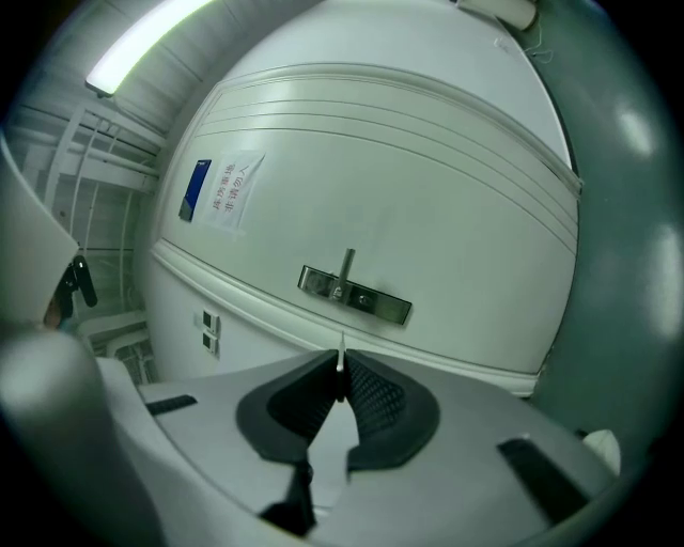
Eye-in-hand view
Operator: Tell me how far it is between point column 438, row 142 and point column 243, row 297. Report lengths in metres. Number only.
Robot: 0.820
Operator: Tell me how far it is between point column 337, row 319 and point column 333, row 186. Report lengths in metres. Number only.
Robot: 0.395
Operator: Tell me how far it is between point column 448, row 368 and point column 374, row 162. Report lengths in metres. Number only.
Robot: 0.676
Operator: Of the two, point column 243, row 297 and point column 374, row 162, which is closest to the camera?
Robot: point column 374, row 162
Operator: How far is point column 345, row 196 from me, looking through this camera, in metres? Number only.
Robot: 0.439
Operator: Depth of point column 337, row 319 from the viewer, in metres? Number only.
Robot: 0.464
Operator: depth from camera for point column 438, row 142
Report lengths in metres. Number only.
Robot: 0.385
